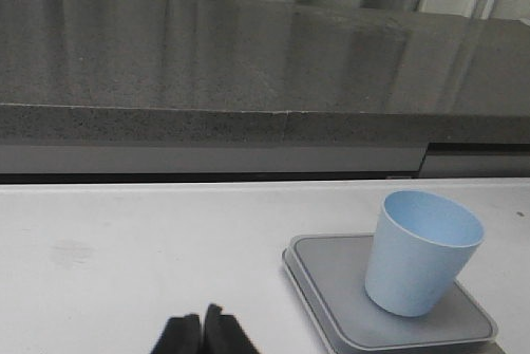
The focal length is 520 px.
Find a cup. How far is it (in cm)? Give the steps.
Position in the image: (400, 287)
Endpoints: (401, 315), (441, 196)
Size in the image = sqrt((441 - 401)^2 + (315 - 196)^2) = 126 px
Real size: about 10.2 cm
Distance = focal length * real size / size in the image = 520 * 10.2 / 126 = 42.1 cm
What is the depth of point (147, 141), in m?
0.593
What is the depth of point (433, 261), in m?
0.382
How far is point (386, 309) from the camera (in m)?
0.426
